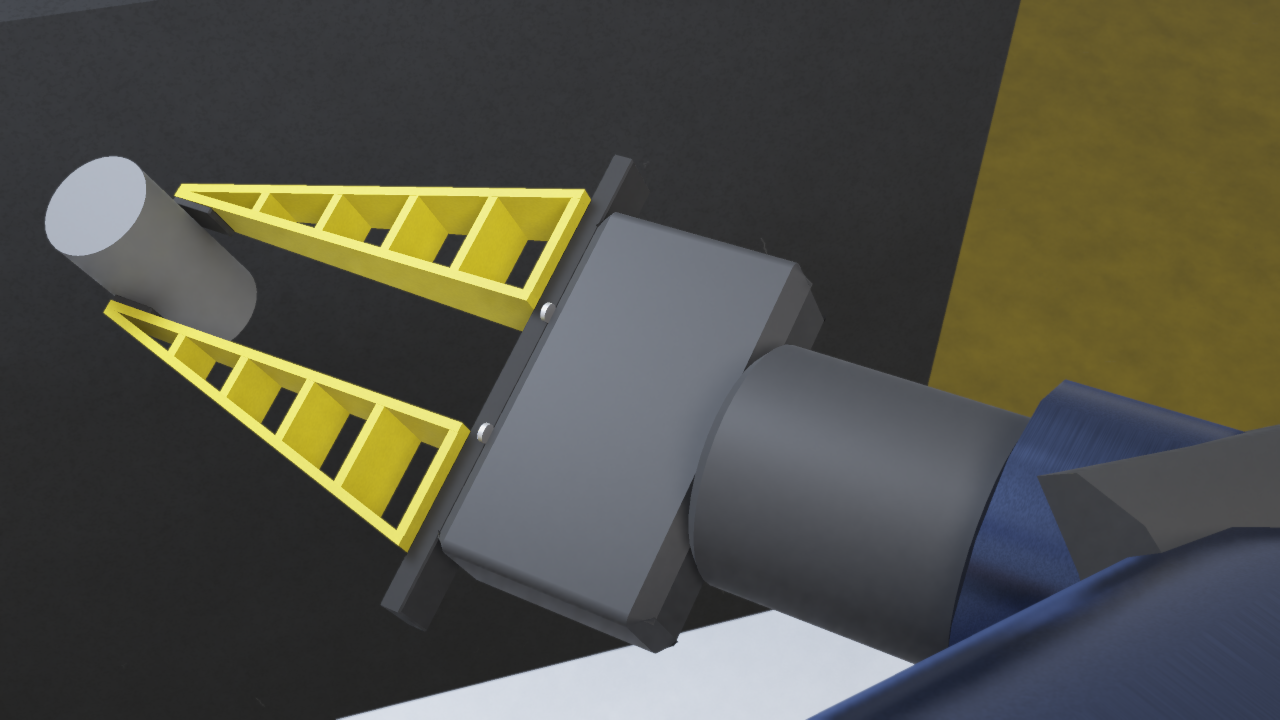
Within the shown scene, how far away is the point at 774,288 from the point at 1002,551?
95mm

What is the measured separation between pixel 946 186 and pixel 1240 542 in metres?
0.706

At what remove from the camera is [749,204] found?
91.5 centimetres

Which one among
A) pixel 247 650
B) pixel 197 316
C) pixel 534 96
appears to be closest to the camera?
pixel 197 316

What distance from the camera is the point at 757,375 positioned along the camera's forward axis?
35.4 cm

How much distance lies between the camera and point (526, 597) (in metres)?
0.384

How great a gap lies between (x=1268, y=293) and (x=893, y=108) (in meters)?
1.436

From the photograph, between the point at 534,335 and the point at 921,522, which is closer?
the point at 921,522

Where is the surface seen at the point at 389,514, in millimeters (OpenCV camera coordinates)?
(-155, 96, 1005)

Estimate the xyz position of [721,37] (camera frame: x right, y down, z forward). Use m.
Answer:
(0.041, -0.164, 0.825)

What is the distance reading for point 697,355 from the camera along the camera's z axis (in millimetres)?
377

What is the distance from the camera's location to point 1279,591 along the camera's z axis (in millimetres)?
243

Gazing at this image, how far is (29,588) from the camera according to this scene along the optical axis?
95.0 centimetres

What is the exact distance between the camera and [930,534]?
1.069ft

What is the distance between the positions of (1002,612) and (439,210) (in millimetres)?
194

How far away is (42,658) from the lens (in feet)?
3.272

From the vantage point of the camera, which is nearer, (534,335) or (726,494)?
(726,494)

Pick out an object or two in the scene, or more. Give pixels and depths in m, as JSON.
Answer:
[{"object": "cylinder", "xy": [148, 248], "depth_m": 0.433}]
